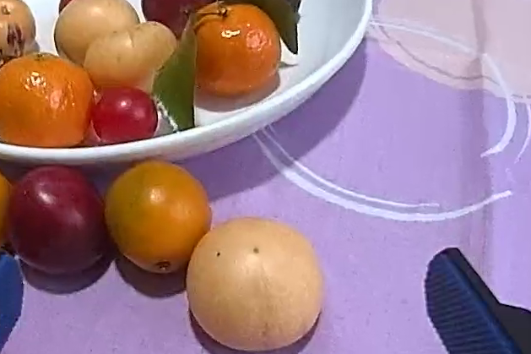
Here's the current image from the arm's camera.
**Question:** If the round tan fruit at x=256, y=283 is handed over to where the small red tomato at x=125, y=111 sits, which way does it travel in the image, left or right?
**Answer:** Left

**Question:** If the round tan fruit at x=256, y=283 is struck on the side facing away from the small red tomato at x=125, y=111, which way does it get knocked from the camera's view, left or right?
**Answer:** Left

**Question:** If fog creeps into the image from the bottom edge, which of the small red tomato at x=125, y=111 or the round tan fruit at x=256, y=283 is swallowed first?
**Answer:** The round tan fruit

